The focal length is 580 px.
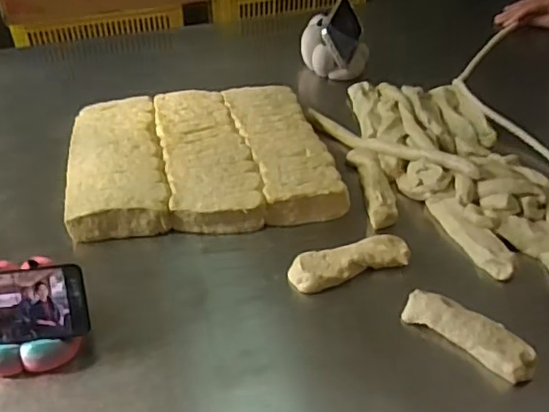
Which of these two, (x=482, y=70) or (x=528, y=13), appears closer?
(x=528, y=13)

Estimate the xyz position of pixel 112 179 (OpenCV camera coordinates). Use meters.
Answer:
(-0.216, -0.034, 0.763)

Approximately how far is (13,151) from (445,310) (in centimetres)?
68.1

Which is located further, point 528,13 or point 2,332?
point 528,13

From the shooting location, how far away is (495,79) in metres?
1.299

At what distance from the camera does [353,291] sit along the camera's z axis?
68.2cm

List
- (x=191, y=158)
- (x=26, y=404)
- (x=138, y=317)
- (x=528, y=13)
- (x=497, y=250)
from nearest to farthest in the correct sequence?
1. (x=26, y=404)
2. (x=138, y=317)
3. (x=497, y=250)
4. (x=191, y=158)
5. (x=528, y=13)

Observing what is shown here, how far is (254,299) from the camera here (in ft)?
2.191

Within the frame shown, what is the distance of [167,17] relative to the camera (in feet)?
6.972

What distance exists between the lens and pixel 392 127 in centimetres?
88.6

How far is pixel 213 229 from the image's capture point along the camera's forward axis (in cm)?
74.4

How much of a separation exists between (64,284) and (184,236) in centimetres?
20.8

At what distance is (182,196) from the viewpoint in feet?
2.434

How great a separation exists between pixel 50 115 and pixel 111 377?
573mm

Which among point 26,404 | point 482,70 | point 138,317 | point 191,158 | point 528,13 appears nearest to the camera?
point 26,404

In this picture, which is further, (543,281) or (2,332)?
(543,281)

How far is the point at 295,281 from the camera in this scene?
2.203 feet

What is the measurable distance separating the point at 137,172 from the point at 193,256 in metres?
0.143

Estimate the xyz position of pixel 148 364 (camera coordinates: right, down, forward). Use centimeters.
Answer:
(-13.2, 16.6, 58.5)

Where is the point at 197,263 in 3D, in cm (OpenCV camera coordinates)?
(-9.6, 7.3, 71.1)

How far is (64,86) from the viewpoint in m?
1.099

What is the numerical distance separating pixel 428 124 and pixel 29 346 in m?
0.632

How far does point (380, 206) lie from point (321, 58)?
1.237 feet
